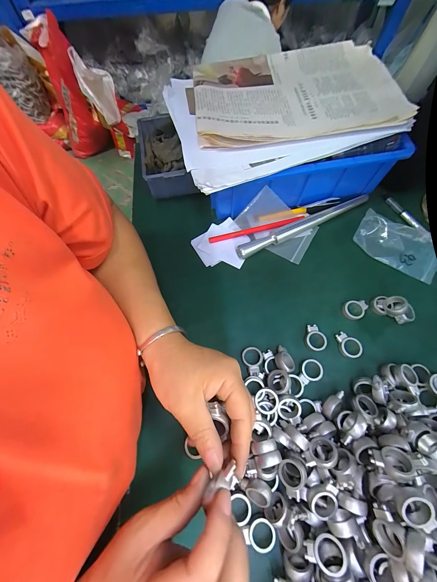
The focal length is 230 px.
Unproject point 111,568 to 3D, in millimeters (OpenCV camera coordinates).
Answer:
(-70, 182, 153)

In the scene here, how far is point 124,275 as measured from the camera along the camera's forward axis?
23.7 cm

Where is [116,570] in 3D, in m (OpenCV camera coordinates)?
(-0.065, 0.179, 0.150)

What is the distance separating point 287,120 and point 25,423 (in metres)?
0.41

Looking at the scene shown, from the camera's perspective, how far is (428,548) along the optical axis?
0.19 m

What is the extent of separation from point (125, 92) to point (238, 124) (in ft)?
7.35

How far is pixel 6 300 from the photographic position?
0.379 feet

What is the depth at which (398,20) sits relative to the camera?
104.2cm

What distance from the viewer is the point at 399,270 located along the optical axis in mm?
338

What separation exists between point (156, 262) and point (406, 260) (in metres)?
0.37

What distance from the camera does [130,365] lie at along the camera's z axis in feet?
0.66

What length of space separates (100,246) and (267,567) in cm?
34.7

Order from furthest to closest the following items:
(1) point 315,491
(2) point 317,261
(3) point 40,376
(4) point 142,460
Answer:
1. (2) point 317,261
2. (4) point 142,460
3. (1) point 315,491
4. (3) point 40,376

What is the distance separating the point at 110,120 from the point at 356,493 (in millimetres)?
1806

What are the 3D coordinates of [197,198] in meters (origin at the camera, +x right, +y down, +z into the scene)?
(-0.036, -0.162, 0.400)

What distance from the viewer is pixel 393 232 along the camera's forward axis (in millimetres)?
351

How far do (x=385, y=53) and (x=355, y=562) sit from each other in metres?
1.87

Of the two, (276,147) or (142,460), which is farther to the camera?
(276,147)

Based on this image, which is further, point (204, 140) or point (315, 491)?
point (204, 140)

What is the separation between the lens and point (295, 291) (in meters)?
0.33

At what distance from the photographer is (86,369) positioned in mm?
157

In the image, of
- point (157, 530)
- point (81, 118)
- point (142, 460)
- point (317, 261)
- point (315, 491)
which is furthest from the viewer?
point (81, 118)

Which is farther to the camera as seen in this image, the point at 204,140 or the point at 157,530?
the point at 204,140
